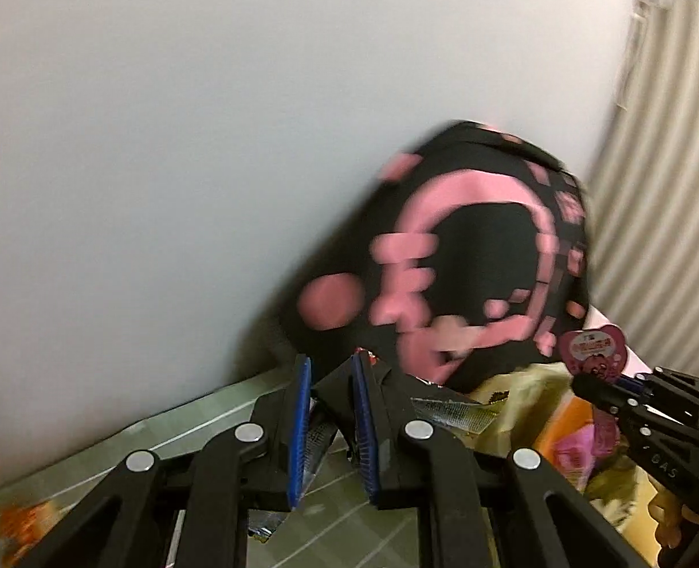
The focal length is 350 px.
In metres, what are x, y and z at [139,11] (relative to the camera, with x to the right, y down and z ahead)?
(-0.092, -0.124, 0.101)

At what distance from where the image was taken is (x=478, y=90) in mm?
328

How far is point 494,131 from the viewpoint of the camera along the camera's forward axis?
0.361 metres

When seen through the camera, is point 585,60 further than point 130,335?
Yes

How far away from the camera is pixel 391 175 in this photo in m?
0.296

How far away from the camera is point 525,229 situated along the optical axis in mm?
367

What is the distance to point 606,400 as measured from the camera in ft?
0.577

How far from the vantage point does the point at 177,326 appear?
23.2cm

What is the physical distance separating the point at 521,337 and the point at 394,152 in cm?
28.7

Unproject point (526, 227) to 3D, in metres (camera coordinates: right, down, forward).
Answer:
(0.207, -0.065, 0.369)

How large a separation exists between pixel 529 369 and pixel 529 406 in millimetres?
41

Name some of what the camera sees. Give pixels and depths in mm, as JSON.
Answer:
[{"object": "bag", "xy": [522, 402], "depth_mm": 310}, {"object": "pink pack", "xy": [593, 351], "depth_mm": 193}]

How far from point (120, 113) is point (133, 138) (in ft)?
0.053

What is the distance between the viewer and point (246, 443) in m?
0.072

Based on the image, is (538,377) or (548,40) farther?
(548,40)

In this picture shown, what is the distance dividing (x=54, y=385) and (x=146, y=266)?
0.114 meters

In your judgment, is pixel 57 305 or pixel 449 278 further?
pixel 449 278

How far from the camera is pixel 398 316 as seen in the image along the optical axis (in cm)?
31.0
